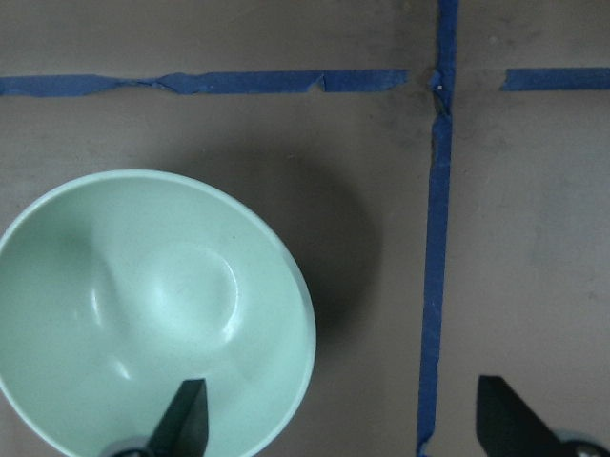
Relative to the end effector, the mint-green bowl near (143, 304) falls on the left.
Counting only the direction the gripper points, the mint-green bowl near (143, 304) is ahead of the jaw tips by 7.1 cm.
